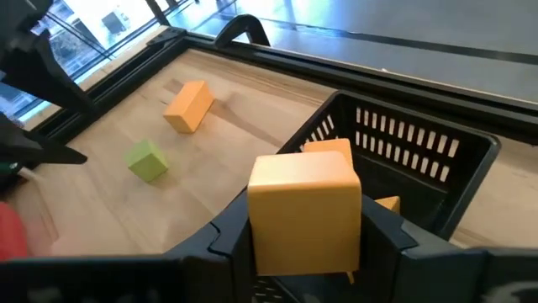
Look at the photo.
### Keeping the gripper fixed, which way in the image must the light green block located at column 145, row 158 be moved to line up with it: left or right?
right

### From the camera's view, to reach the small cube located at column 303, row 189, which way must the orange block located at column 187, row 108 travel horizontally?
right

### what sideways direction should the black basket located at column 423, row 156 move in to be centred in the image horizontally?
left

